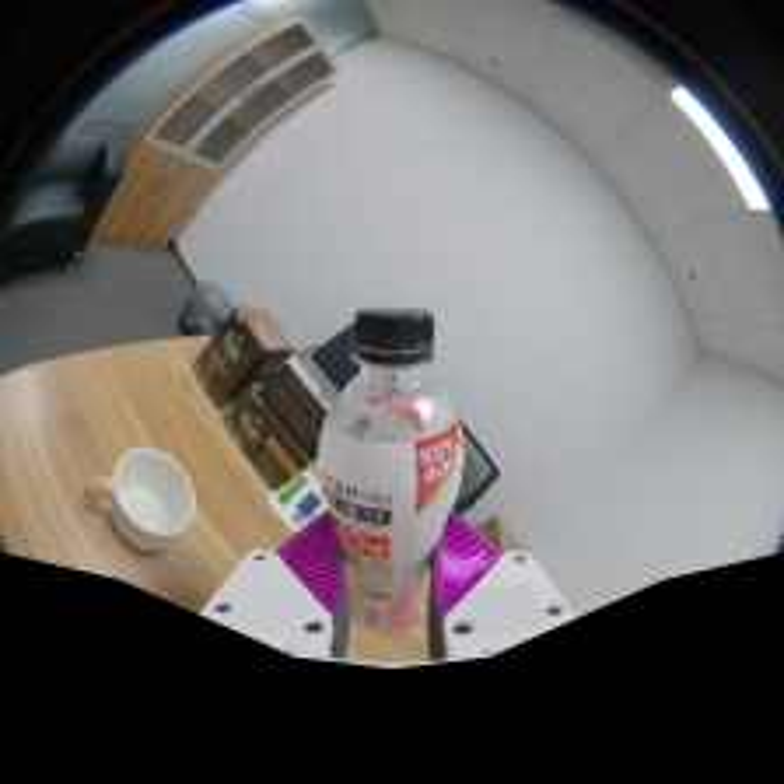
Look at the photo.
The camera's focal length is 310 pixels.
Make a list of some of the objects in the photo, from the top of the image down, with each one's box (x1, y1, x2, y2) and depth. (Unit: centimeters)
- gray trash bin: [178, 280, 231, 336]; 142.2 cm
- brown cardboard box: [192, 304, 294, 410]; 41.2 cm
- brown cardboard box: [224, 385, 312, 490]; 42.7 cm
- brown cardboard box: [476, 514, 528, 553]; 125.8 cm

